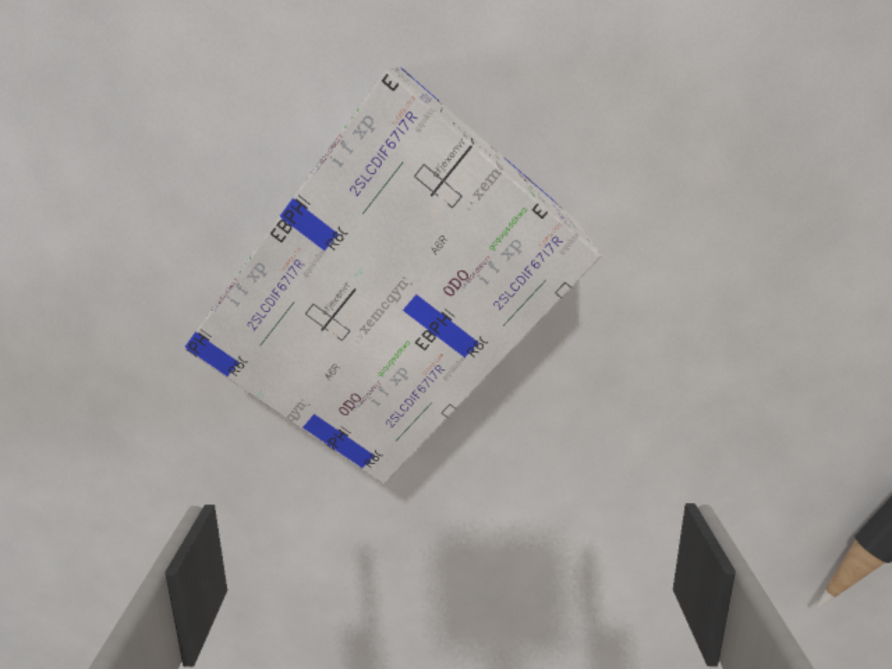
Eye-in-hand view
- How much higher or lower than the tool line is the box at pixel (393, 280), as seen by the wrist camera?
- On the wrist cam picture, the box is away from where the fingers aim, vertically, by 2.9 centimeters up.
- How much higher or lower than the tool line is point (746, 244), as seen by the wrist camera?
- On the wrist cam picture, point (746, 244) is away from where the fingers aim, vertically, by 3.0 centimeters up.
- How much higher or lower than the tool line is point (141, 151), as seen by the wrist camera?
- On the wrist cam picture, point (141, 151) is away from where the fingers aim, vertically, by 6.4 centimeters up.
